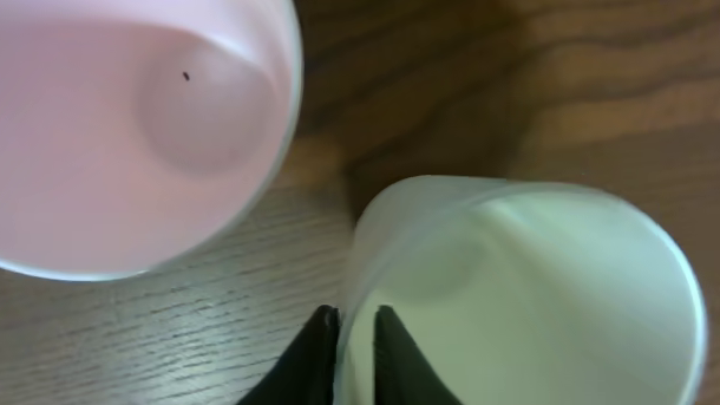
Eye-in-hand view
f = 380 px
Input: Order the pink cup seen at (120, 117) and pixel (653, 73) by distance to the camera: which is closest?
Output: pink cup seen at (120, 117)
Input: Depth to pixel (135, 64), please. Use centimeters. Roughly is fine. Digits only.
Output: 14
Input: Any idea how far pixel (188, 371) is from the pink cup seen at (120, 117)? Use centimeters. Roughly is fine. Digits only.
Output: 11
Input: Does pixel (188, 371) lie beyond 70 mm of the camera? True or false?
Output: True.
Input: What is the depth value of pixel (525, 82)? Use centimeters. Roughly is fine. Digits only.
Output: 16
